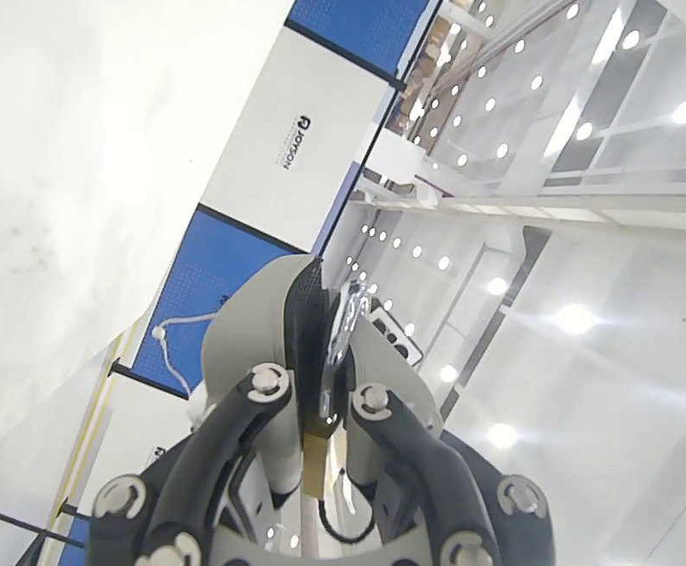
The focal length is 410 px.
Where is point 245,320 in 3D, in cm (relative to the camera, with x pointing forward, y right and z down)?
(10.5, -2.5, 1.0)

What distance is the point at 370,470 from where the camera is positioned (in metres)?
0.091

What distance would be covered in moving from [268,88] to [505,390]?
391.8 centimetres

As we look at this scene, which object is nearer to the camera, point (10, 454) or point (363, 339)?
point (363, 339)

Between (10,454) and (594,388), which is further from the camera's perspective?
(594,388)

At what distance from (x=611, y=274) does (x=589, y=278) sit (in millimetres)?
215

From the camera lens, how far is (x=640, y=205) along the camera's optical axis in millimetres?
3712

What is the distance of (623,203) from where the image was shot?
3820 millimetres

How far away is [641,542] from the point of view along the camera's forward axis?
128.11 inches

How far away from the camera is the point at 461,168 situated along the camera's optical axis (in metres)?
5.958

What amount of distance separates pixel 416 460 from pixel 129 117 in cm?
30.1

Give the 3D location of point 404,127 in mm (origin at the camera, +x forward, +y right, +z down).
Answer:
(5948, 875, -2222)

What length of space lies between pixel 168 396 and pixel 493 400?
3.508 m

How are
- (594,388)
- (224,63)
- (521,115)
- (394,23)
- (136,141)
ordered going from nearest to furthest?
(136,141), (224,63), (394,23), (594,388), (521,115)

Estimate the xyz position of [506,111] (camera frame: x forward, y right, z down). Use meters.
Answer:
(5.505, 2.160, -2.272)

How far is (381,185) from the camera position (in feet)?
20.609

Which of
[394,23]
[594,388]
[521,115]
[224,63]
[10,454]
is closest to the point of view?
[224,63]

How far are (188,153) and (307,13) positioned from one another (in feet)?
9.123

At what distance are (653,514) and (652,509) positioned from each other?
4.0 cm

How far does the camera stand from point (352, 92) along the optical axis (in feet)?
9.441

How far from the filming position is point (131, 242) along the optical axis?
1.406 ft

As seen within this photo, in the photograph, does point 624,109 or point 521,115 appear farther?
point 521,115

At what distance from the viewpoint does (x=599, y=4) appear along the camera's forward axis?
4.392 m
